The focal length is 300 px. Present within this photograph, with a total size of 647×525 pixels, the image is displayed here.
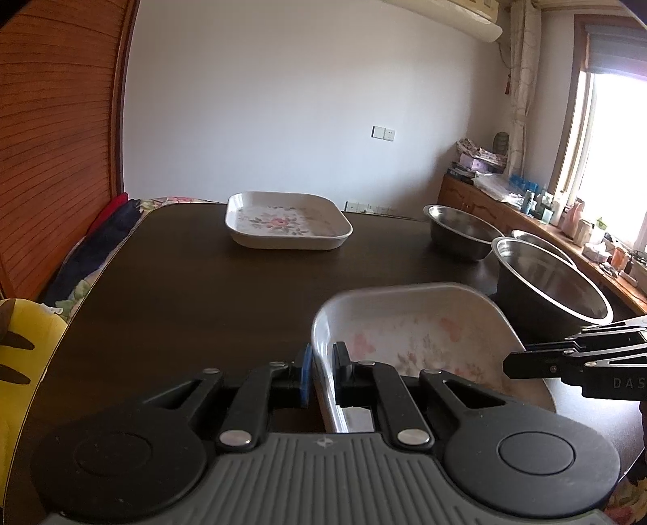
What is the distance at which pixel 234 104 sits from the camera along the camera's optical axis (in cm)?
166.9

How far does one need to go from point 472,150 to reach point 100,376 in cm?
232.0

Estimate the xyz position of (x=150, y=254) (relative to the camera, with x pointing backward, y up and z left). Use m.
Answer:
(-0.276, 0.026, 0.184)

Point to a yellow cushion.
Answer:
(24, 347)

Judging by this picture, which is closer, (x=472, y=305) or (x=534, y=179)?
(x=472, y=305)

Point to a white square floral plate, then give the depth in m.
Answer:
[417, 335], 0.194 m

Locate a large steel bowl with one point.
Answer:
(550, 279)

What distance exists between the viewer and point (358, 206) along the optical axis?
2205mm

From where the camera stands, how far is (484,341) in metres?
0.189

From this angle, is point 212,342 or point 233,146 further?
point 233,146

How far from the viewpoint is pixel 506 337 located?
0.582 ft

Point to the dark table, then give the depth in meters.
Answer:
(194, 283), 0.249 meters

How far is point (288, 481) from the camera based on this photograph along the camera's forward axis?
4.7cm

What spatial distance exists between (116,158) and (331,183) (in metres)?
1.483

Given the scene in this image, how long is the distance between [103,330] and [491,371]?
28.3 cm

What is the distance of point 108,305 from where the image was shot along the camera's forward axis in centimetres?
20.3

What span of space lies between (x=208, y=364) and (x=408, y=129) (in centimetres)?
220.0

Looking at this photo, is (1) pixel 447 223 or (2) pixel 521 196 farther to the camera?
(2) pixel 521 196

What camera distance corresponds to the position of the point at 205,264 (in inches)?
10.84

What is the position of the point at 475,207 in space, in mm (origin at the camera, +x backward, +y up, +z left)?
(-1813, 485, -1004)

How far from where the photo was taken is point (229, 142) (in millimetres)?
1801
